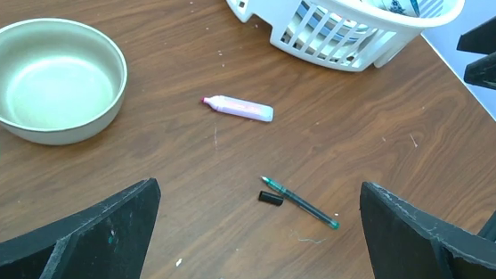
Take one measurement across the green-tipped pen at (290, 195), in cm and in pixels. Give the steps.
Actual size ≈ 12.2 cm
Endpoints: (261, 176), (338, 226)
Apparent size = √((338 - 261)² + (226 - 176)²) = 92 px
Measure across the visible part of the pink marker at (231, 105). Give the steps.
Actual size ≈ 10.0 cm
Endpoints: (202, 99), (273, 115)
Apparent size = √((273 - 202)² + (115 - 99)²) = 73 px
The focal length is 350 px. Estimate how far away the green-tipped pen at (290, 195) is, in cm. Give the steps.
Depth = focal length × actual size / apparent size = 350 × 12.2 / 92 = 46.4 cm
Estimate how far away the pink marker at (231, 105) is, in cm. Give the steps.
Depth = focal length × actual size / apparent size = 350 × 10.0 / 73 = 47.9 cm
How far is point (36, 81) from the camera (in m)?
0.402
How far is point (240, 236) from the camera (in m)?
0.415
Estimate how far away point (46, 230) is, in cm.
8.9
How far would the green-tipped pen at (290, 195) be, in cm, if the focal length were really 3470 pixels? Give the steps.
Depth = focal length × actual size / apparent size = 3470 × 12.2 / 92 = 460.2 cm
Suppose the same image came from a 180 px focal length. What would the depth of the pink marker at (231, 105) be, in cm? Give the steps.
Depth = focal length × actual size / apparent size = 180 × 10.0 / 73 = 24.7 cm
